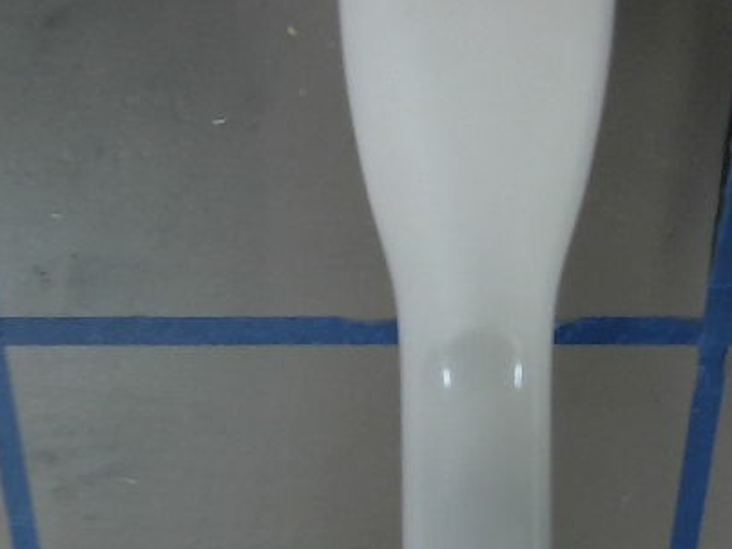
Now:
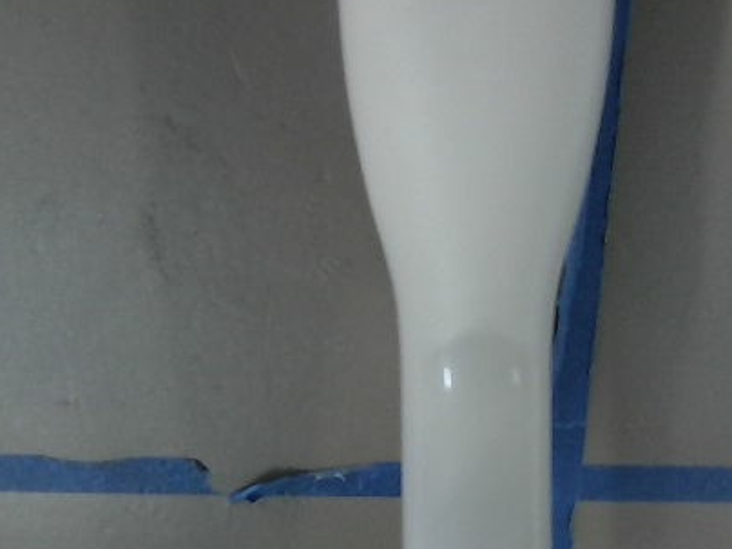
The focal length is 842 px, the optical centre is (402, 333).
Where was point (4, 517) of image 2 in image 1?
[304, 368]
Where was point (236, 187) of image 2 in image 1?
hidden
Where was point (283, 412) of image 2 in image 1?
hidden
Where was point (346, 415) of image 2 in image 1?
[562, 283]
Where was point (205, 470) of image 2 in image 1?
hidden
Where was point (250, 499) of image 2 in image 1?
hidden
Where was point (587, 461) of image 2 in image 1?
out of view
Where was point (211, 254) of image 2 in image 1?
hidden
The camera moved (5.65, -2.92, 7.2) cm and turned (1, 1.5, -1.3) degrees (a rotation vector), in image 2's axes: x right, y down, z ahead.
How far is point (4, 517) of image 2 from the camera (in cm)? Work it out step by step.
Same point in image 1: (304, 368)
Lens distortion: small
Without the rotation = (304, 368) rotated by (-1, -1.5, 1.3) degrees = (281, 380)
Shift in x = 281 - 4 = 277 px
Pixels from centre = 281 - 402 = -121 px
Depth = (focal length · move right - pixels from centre · move ahead) / shift = (842 · 5.65 - (-121) · 7.2) / 277 = (4757.3 - (-871.2)) / 277 = 5628.5 / 277 = 20.3 cm
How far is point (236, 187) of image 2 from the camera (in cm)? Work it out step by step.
Same point in image 1: hidden, so can't triangulate
Estimated depth ≈ 17.5 cm
